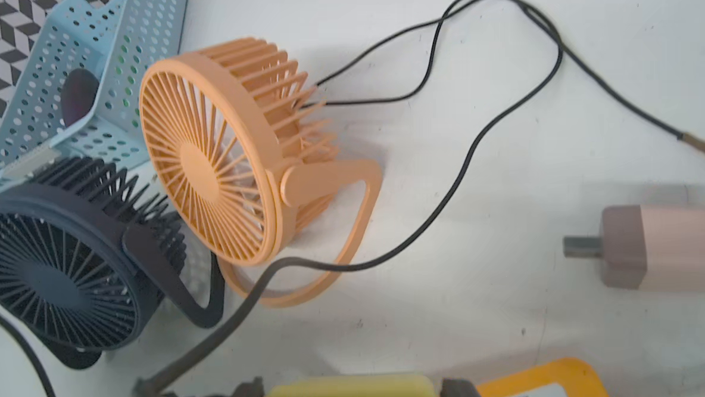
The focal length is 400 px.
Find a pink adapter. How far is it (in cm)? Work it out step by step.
Pixel: (674, 246)
Opposite edges: (676, 292), (677, 206)
Size in pixels = √((677 - 676)² + (292 - 206)²) = 86 px
Real size ≈ 3.6 cm
Depth = focal length × real size / size in pixels = 400 × 3.6 / 86 = 16.7 cm
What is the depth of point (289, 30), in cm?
39.7
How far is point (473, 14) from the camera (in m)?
0.30
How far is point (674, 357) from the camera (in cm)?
17.0
